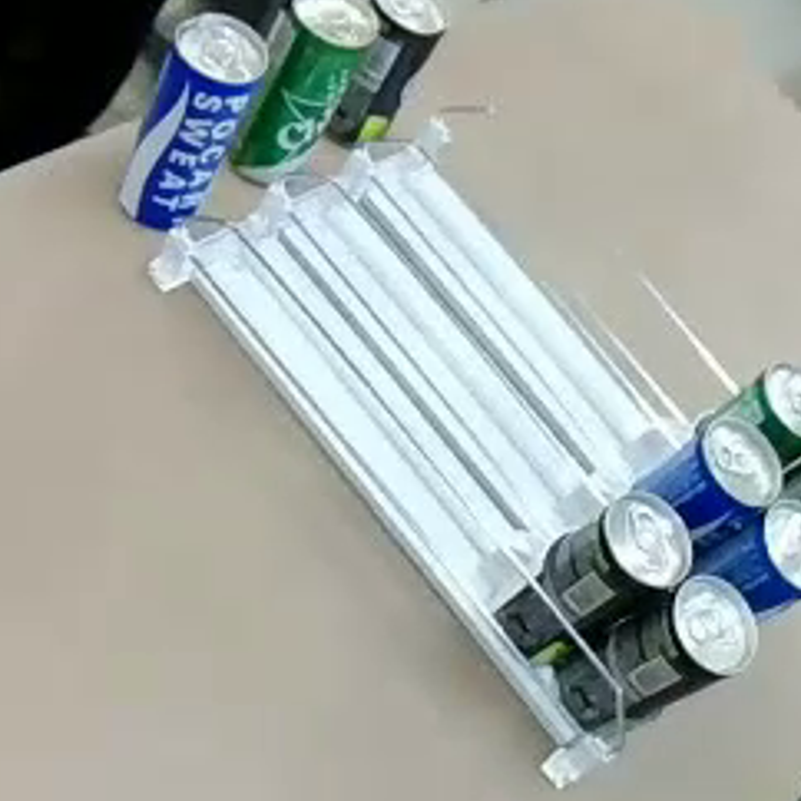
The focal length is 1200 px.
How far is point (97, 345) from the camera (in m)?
0.65
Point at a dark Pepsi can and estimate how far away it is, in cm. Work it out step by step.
Location: (719, 478)
Edge pixels: (686, 447), (754, 519)
Span in pixels = √((754 − 686)² + (519 − 447)²) = 99 px
Actual span ≈ 5.1 cm
Distance = focal length × actual span ÷ span in pixels = 1200 × 5.1 ÷ 99 = 61.8 cm
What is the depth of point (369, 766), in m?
0.61
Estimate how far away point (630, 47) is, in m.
0.96
